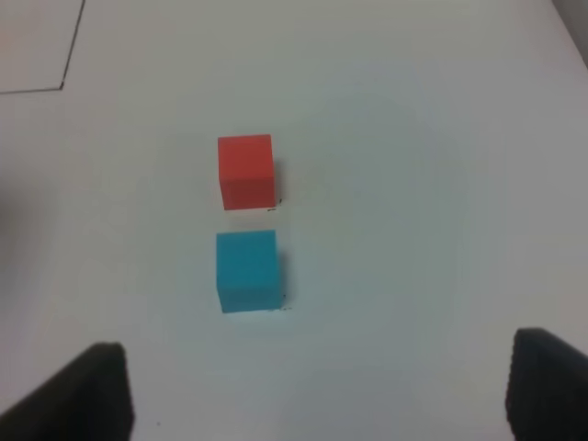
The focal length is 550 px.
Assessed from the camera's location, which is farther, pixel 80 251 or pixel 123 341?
pixel 80 251

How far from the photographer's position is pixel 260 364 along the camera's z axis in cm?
36.3

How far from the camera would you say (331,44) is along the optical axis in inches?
21.35

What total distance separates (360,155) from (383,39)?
0.499 ft

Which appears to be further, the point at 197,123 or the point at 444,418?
the point at 197,123

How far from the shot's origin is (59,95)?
50.2 cm

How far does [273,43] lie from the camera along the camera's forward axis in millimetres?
543

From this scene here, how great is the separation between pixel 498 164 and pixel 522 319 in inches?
5.40

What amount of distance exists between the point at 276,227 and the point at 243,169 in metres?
0.053

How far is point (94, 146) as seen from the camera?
468 mm

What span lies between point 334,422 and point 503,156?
0.852 feet

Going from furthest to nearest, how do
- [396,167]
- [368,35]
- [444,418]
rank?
1. [368,35]
2. [396,167]
3. [444,418]

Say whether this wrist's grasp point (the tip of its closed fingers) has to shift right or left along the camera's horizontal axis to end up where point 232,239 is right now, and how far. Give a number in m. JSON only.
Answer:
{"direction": "left", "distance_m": 0.044}

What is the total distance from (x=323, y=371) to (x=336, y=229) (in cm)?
11.2

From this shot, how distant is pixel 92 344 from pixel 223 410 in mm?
100

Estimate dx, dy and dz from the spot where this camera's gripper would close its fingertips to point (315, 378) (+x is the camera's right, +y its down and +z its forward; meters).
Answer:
(0.011, 0.069, 0.237)

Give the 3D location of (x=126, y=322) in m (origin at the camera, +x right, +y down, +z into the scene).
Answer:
(-0.113, 0.068, 0.380)

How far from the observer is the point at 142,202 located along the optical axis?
43.6cm

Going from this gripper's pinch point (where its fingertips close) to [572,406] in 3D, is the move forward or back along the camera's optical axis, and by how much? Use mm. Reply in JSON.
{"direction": "back", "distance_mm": 18}

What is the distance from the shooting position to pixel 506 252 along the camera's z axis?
408 mm

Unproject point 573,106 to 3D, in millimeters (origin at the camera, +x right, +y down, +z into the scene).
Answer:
(248, -104, 493)

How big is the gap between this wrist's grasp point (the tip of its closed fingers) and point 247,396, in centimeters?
24.7

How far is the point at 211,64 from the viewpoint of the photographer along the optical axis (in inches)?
20.67

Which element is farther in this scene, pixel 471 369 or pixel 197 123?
pixel 197 123

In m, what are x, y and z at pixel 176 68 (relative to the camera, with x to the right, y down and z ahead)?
(-0.108, -0.146, 0.522)

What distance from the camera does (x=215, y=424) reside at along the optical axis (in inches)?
13.47

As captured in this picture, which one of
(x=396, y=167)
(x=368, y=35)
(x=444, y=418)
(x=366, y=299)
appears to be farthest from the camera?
(x=368, y=35)
